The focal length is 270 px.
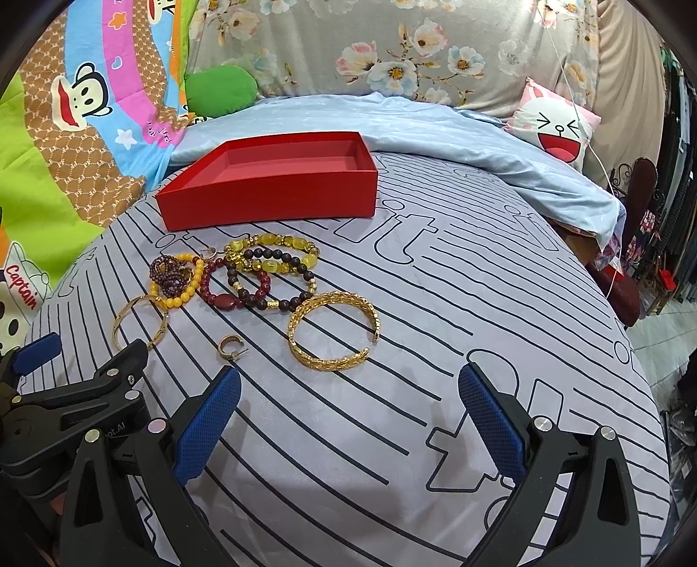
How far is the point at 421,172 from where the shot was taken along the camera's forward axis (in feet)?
1.272

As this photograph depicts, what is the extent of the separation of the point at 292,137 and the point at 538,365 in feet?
1.529

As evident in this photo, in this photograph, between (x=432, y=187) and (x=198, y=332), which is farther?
(x=432, y=187)

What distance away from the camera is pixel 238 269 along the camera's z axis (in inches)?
8.49

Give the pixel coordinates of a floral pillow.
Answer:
[392,47]

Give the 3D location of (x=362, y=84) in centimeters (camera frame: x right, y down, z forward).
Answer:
(5.4, -93.5, 94.4)

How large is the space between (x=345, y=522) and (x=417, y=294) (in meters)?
0.157

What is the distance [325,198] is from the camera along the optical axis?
0.250 m

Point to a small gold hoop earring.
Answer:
[228,346]

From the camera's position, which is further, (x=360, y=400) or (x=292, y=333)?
(x=292, y=333)

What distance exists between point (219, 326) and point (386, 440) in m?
0.131

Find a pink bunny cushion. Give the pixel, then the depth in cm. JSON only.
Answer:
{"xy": [554, 126], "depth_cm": 67.3}

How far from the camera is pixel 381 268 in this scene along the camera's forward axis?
217 millimetres

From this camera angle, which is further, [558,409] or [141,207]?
[141,207]

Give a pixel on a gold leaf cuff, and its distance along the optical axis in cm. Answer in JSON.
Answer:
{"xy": [331, 362], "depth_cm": 15.0}

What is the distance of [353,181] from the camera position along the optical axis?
0.239 meters

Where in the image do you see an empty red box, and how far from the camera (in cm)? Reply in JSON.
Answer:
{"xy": [265, 206], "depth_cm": 25.1}

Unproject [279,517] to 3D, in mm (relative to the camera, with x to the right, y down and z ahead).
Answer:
(-33, 102, 89)

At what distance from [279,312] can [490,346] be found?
14.6cm

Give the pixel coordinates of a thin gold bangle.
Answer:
(116, 326)

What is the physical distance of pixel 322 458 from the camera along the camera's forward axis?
114 mm

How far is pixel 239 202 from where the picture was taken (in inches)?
9.63

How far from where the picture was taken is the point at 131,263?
222 millimetres
